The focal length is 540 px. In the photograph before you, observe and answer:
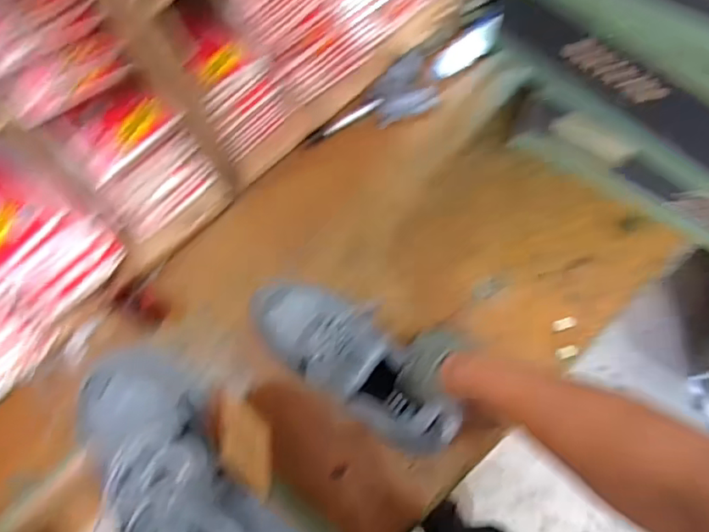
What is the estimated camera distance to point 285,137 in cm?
83.9

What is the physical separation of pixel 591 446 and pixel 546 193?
490 mm

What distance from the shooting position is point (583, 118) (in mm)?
705

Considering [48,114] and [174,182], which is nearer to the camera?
[48,114]

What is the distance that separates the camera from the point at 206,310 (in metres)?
0.777

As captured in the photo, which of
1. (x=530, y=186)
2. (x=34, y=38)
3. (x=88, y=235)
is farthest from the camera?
(x=530, y=186)

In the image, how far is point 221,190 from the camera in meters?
0.803

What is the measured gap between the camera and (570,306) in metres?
0.757

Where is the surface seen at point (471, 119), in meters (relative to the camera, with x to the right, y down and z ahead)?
(0.185, -0.233, 0.865)

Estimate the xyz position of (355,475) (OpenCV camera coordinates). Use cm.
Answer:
(0.2, 26.7, 69.1)

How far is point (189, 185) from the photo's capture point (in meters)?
0.793

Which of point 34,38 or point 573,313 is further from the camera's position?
point 573,313

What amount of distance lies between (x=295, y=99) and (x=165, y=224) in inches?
10.74

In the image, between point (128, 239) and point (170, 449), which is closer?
point (170, 449)

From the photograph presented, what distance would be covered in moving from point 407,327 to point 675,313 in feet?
3.779

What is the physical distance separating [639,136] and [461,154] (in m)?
0.269

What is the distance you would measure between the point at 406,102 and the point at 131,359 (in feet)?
1.788

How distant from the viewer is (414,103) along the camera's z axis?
2.784ft

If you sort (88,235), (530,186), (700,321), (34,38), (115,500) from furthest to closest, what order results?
(700,321)
(530,186)
(88,235)
(34,38)
(115,500)

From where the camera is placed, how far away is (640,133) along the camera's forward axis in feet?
2.147

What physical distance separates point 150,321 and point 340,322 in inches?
10.96

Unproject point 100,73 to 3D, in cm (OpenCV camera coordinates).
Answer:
(-28.8, -21.9, 61.7)

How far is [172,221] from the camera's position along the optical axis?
0.792m
